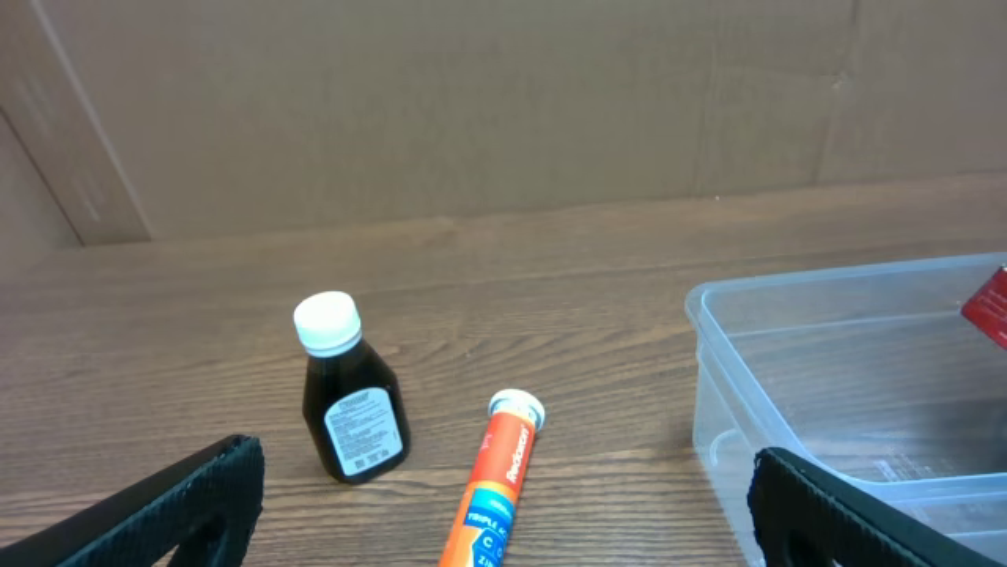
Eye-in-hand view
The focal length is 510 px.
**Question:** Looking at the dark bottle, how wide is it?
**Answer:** approx. 47 mm

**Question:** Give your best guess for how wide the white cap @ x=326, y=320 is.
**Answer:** approx. 30 mm

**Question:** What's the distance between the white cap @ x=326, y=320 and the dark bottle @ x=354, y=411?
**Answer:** approx. 53 mm

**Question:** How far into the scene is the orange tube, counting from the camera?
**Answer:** approx. 238 mm

